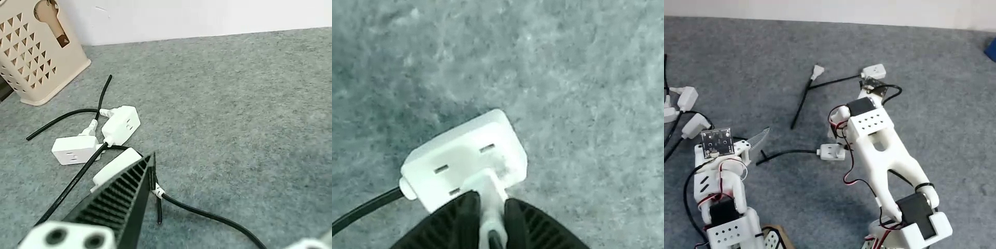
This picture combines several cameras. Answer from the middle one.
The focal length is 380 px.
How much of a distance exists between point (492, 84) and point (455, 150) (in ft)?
0.106

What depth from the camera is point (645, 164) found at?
16.8 centimetres

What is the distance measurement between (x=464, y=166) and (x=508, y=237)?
48mm

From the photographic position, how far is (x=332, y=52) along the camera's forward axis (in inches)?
6.50

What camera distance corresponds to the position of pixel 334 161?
0.183 m

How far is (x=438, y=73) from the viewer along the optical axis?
16.3cm

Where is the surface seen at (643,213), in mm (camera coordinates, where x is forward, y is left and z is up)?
(177, -69, -42)

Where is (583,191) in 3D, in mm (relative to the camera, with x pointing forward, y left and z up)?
(176, -40, -32)

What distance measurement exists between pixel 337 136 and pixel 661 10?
148mm

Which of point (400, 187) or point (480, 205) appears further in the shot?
point (400, 187)

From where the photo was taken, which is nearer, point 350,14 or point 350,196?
point 350,14

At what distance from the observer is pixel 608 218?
180 millimetres

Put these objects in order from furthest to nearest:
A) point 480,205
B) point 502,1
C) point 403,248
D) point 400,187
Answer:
point 400,187 → point 502,1 → point 480,205 → point 403,248

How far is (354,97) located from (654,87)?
0.129m

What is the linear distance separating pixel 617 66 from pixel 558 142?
4.1 centimetres

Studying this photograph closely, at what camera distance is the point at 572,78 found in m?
0.158

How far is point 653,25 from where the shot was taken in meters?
0.147

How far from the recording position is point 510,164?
0.154 metres

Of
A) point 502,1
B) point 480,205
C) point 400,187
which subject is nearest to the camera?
point 480,205

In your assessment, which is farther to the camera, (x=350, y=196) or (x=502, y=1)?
(x=350, y=196)

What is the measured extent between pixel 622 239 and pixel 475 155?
88mm

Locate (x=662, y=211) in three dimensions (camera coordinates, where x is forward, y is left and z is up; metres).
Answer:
(0.175, -0.078, -0.041)

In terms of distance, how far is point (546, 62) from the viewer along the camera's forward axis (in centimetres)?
15.7
